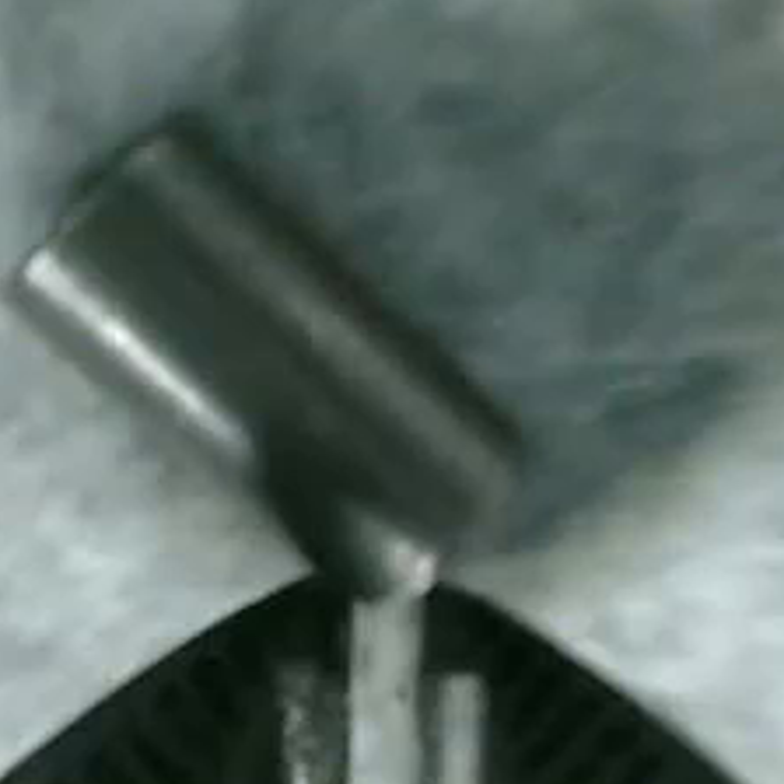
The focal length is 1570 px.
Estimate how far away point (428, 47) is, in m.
0.11
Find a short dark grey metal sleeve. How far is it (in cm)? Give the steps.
Position in the image: (176, 278)
Opposite edges: (79, 189), (461, 545)
Size in the image = √((461 − 79)² + (545 − 189)²) = 522 px
True size ≈ 3.9 cm
Distance = focal length × true size ÷ size in the image = 1570 × 3.9 ÷ 522 = 11.7 cm
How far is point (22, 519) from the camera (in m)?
0.12
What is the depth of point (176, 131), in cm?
11.4
